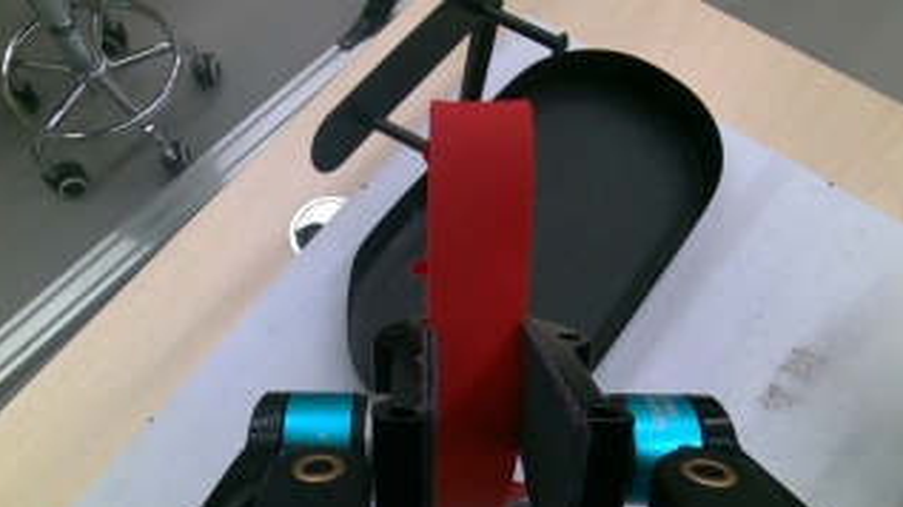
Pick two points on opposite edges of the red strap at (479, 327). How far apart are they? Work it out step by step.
True size ~ 1.5 cm
Opposite edges: (431, 327), (519, 327)
Size in pixels = 519 - 431 = 88 px
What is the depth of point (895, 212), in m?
0.442
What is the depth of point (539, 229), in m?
0.412
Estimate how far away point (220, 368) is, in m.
0.377
